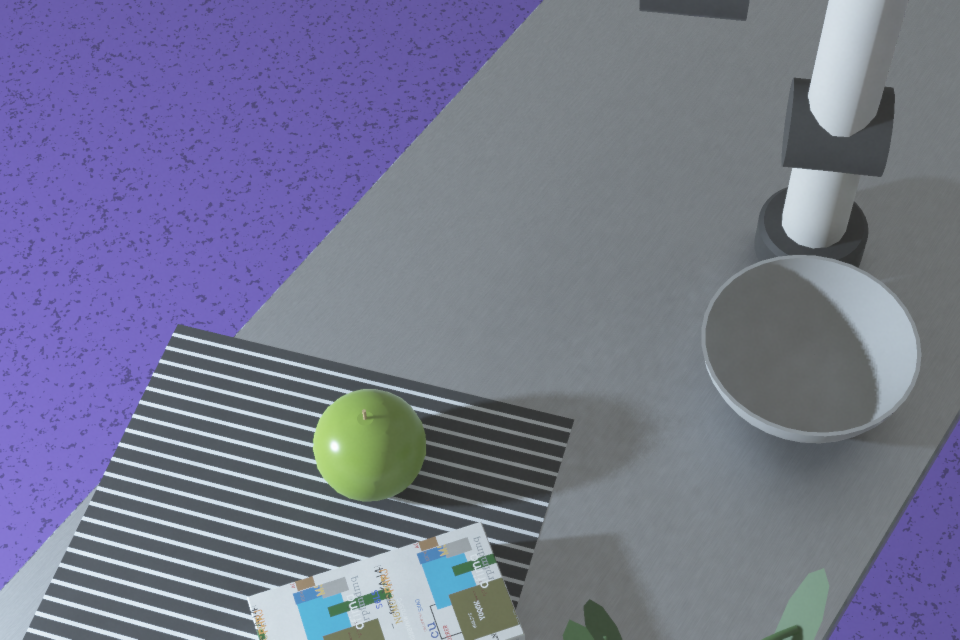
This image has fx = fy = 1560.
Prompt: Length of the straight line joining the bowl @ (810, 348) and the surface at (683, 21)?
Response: About 1.2 feet

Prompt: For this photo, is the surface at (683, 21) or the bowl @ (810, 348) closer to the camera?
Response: The bowl @ (810, 348)

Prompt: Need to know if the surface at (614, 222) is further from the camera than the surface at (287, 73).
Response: No

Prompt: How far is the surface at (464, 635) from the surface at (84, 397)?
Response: About 3.9 feet

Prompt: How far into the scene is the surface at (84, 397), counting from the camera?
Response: About 6.9 feet

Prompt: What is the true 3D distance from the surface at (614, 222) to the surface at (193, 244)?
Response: About 3.6 feet

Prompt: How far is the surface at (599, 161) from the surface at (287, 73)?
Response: About 3.9 feet

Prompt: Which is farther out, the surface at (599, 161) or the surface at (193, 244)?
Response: The surface at (193, 244)

